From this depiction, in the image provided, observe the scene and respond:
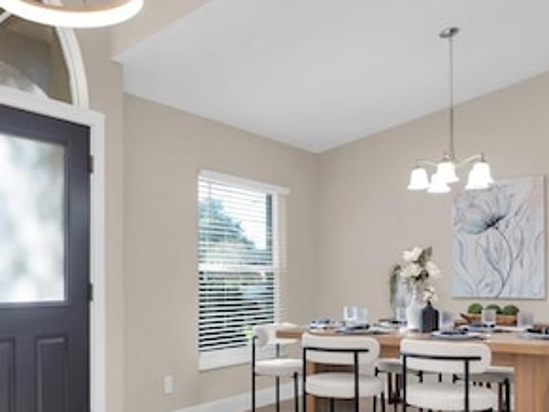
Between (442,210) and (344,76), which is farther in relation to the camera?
(442,210)

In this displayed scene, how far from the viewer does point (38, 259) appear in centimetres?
391

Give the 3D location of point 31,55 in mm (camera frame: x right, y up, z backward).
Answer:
(-1462, 893, -4041)

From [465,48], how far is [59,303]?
3593mm

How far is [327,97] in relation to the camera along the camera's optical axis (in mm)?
5981

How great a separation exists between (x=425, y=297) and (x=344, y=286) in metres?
2.36

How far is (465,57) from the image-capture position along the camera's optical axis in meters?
5.61

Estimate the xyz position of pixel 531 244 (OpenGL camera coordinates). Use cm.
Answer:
(226, -36, -613)

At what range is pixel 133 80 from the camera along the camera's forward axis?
4.91m

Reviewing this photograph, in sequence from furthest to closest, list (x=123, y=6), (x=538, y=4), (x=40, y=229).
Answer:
(x=538, y=4) > (x=40, y=229) > (x=123, y=6)

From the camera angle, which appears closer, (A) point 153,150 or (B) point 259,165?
(A) point 153,150

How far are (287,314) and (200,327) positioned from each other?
130 centimetres

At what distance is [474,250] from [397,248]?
2.55 feet

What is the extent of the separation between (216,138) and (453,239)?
2.45 m

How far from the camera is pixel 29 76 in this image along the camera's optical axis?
4.00m

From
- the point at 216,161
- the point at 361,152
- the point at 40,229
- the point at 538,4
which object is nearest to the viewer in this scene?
the point at 40,229

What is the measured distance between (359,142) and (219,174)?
192 centimetres

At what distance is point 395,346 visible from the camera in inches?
177

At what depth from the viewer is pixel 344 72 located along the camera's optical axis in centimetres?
551

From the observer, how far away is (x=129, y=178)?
5027mm

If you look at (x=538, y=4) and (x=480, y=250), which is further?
(x=480, y=250)

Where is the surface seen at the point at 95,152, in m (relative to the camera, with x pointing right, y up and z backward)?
(-1.16, 0.34, -4.31)

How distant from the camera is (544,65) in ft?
19.9
